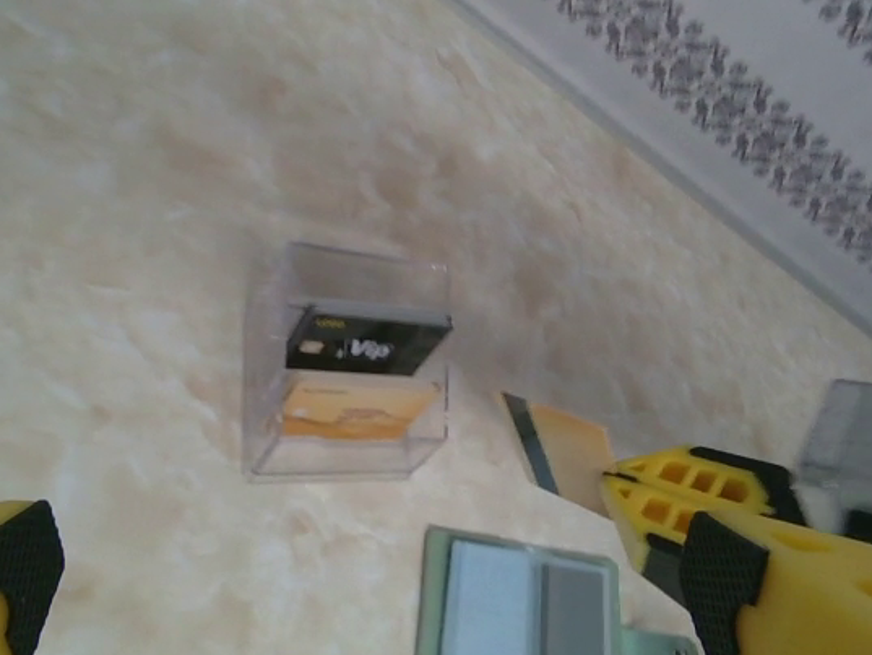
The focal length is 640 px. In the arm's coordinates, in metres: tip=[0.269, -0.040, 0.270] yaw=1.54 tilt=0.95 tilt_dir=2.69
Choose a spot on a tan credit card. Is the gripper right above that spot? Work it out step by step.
Tan credit card: at (335, 405)
Spot straight below the gripper: (95, 551)
Gap right in the picture ≈ 0.104 m
Gap up in the picture ≈ 0.075 m
Picture right, in the arm's axes = (cos(yaw), sin(yaw)) = (cos(1.54), sin(1.54)) = (0.031, 1.000)
Picture up, in the arm's axes = (-sin(yaw), cos(yaw)) = (-1.000, 0.031)
Move = gap right × picture right + gap up × picture up = 0.104 × (0.031, 1.000) + 0.075 × (-1.000, 0.031) = (-0.072, 0.106) m
Target = tip + move = (0.269, -0.040) + (-0.072, 0.106) = (0.197, 0.066) m
Distance to move = √((-0.072)² + 0.106²) = 0.128 m
Lined up (within 0.02 m)? 0.128 ≥ 0.02, so no
